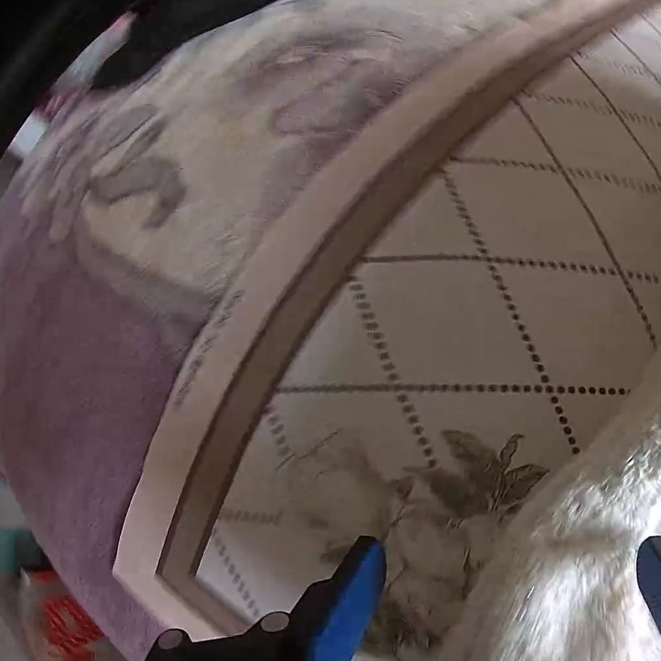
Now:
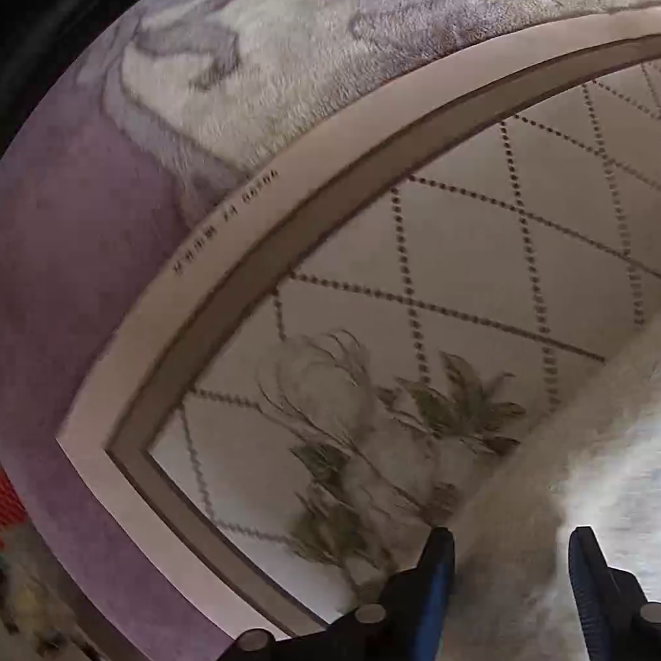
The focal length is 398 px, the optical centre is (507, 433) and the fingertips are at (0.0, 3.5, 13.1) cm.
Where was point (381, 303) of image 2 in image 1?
[370, 395]
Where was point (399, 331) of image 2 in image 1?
[394, 419]
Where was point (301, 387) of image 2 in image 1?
[314, 496]
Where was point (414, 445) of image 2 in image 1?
[439, 530]
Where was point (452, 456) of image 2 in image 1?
[480, 532]
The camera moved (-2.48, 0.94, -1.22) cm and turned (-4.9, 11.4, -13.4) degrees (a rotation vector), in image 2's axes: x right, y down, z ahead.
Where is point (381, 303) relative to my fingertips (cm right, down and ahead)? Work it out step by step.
Same point in image 1: (370, 395)
Lens distortion: large, but it mostly cancels out here
Corrected for the turn = (370, 395) rotated by (4.9, -11.4, 13.4) degrees = (290, 311)
Parallax in x = 290 - 381 = -91 px
Pixels from centre = 290 - 507 = -217 px
Depth = (focal length * move right - pixels from centre * move ahead) / parallax = (398 * (-2.48) - (-217) * (-1.22)) / (-91) = (-987.04 - 264.74) / (-91) = -1251.78 / (-91) = 13.8 cm
Right of the camera ≈ -4.7 cm
Down from the camera ≈ -4.8 cm
Offset = (right, down, depth) - fingertips = (-4.7, -4.8, 13.8) - (0.0, 3.5, 13.1) = (-4.7, -8.3, 0.7) cm
Would closing now pinch that exact spot? no
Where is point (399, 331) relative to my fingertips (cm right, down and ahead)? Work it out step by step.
Same point in image 1: (394, 419)
Lens distortion: small
Corrected for the turn = (394, 419) rotated by (4.9, -11.4, 13.4) degrees = (312, 344)
Parallax in x = 312 - 399 = -87 px
Pixels from centre = 312 - 507 = -195 px
Depth = (focal length * move right - pixels from centre * move ahead) / parallax = (398 * (-2.48) - (-195) * (-1.22)) / (-87) = (-987.04 - 237.9) / (-87) = -1224.94 / (-87) = 14.1 cm
Right of the camera ≈ -4.0 cm
Down from the camera ≈ -3.8 cm
Offset = (right, down, depth) - fingertips = (-4.0, -3.8, 14.1) - (0.0, 3.5, 13.1) = (-4.0, -7.3, 1.0) cm
Would closing now pinch that exact spot? no
